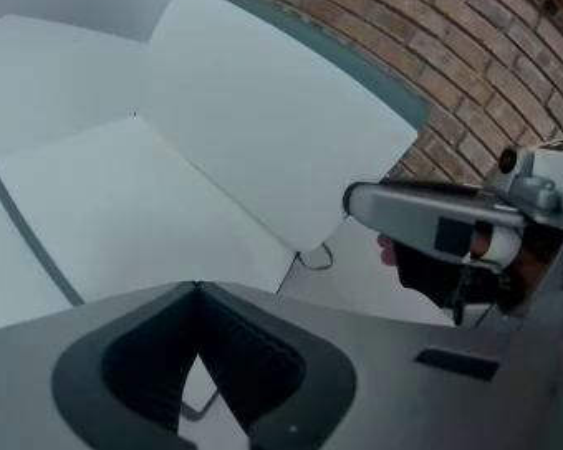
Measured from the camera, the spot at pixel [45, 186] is 12.5 centimeters away.
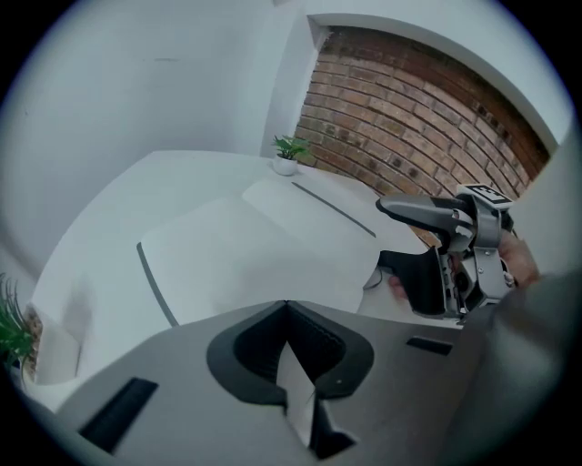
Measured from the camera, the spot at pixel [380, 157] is 47.0 centimeters away.
